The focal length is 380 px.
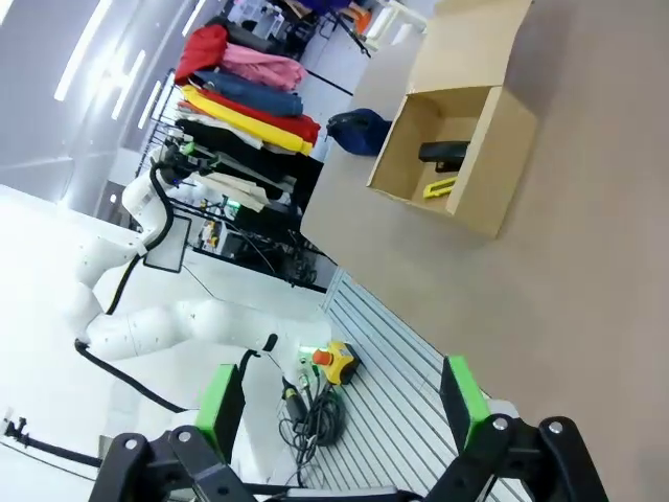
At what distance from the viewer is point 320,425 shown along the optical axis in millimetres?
916

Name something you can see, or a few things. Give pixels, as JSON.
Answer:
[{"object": "thin yellow strip", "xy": [440, 187]}]

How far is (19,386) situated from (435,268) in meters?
2.124

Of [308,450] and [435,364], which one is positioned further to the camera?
[308,450]

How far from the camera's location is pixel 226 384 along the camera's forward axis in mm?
120

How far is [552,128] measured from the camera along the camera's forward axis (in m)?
0.420

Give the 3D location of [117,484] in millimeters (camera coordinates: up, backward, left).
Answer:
(-55, -70, 53)

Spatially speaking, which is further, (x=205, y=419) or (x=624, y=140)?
(x=624, y=140)

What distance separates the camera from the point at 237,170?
2.032 meters

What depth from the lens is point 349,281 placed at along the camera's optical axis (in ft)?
3.463

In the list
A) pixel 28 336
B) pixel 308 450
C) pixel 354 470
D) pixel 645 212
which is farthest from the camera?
pixel 28 336

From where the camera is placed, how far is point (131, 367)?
1920 mm

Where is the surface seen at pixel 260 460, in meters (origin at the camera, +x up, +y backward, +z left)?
(-0.624, -1.049, 0.229)

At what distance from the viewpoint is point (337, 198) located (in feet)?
3.139

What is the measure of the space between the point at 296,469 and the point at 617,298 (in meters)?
0.964

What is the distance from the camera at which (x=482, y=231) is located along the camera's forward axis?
459 mm

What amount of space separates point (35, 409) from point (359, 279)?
6.494ft

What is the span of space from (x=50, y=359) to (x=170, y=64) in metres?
5.973
